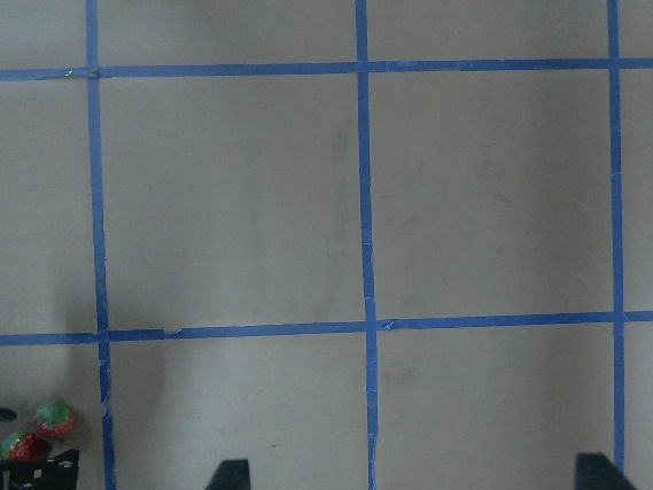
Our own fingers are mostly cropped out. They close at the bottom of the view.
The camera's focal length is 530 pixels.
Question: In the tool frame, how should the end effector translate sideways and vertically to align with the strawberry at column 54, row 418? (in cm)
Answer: left 28.7 / down 9.5

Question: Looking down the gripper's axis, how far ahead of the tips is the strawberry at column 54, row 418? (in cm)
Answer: 28.7

